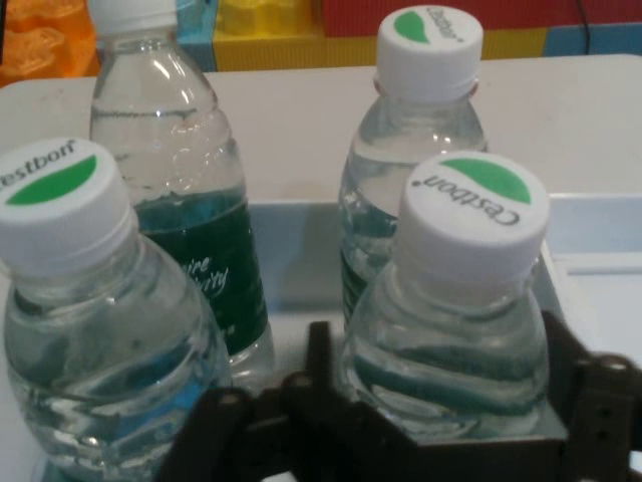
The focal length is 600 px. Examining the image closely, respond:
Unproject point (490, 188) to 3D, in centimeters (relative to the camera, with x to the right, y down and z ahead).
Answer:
(3.6, -1.1, 12.9)

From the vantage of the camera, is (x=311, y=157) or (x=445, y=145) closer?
(x=445, y=145)

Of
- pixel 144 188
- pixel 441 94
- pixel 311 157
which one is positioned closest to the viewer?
pixel 441 94

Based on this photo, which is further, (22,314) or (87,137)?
(87,137)

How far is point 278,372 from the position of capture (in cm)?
32.0

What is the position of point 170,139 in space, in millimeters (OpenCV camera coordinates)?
(-57, -38, 229)

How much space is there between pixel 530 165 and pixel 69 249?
1.252 feet

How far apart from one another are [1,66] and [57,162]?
0.647 m

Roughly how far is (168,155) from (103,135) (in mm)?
27

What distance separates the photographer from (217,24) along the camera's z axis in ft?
2.713

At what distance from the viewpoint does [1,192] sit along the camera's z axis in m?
0.131

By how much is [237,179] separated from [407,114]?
0.085 meters

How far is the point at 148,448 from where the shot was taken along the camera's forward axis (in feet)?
0.548

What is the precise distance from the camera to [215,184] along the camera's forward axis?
238 mm

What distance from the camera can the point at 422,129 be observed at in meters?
0.196

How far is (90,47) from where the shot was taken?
30.82 inches

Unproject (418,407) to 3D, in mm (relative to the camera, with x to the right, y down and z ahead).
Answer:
(25, 42, 154)

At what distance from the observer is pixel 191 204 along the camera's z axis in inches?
9.20

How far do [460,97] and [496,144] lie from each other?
292 mm

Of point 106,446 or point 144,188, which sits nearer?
point 106,446

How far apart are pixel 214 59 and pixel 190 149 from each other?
0.623 meters

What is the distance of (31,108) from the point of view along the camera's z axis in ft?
1.661

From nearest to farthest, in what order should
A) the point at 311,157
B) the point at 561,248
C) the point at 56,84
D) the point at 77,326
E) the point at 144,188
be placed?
the point at 77,326, the point at 144,188, the point at 561,248, the point at 311,157, the point at 56,84
